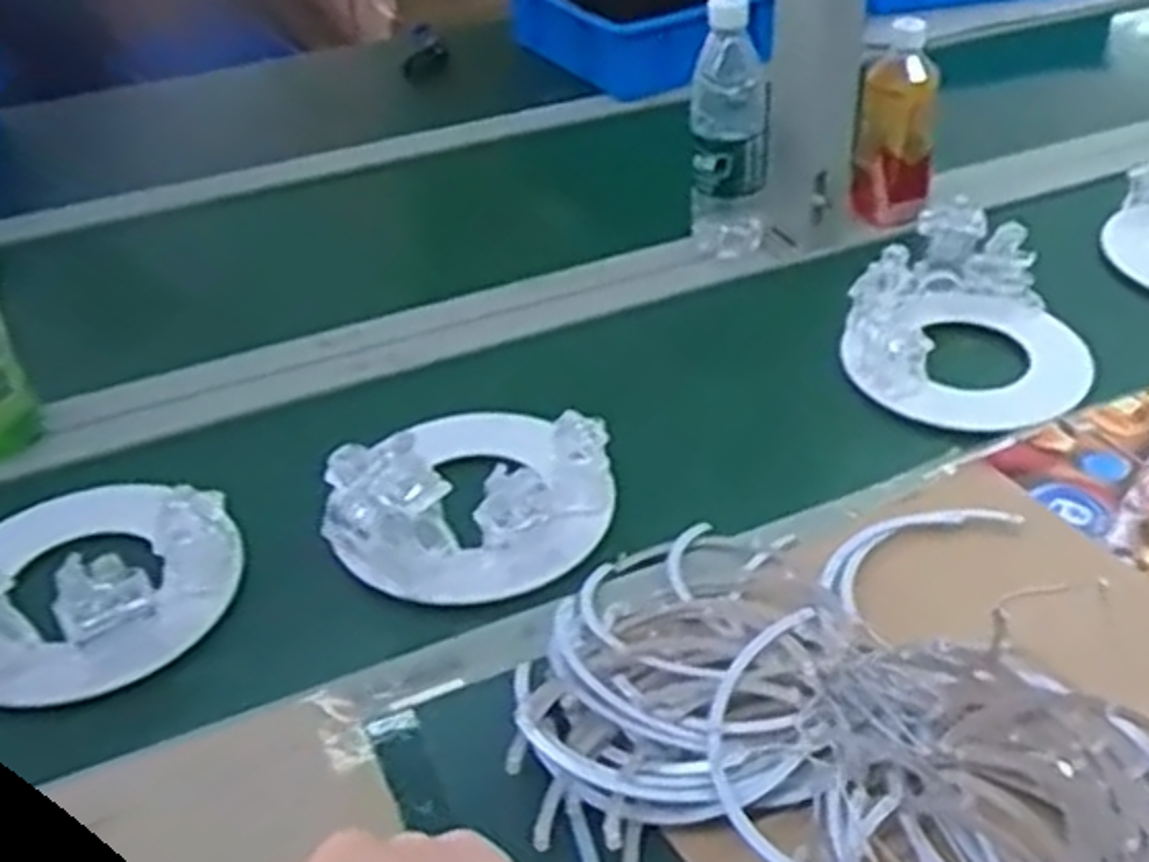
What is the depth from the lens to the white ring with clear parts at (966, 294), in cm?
99.5
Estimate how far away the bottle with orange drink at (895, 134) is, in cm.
114.0
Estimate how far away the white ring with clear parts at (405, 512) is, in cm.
84.5
